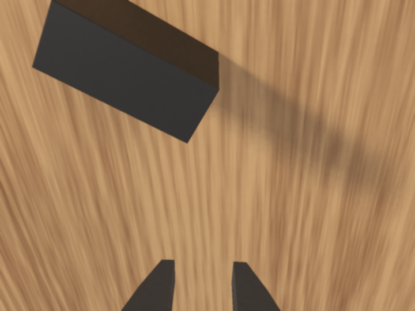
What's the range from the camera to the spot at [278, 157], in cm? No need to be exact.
~32 cm.
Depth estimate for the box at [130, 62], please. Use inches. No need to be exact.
~7 in.
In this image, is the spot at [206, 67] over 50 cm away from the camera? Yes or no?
No.
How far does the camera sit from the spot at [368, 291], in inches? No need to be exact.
~16 in.
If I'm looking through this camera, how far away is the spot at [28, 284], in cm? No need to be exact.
~42 cm.
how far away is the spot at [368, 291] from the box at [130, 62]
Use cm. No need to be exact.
~39 cm.
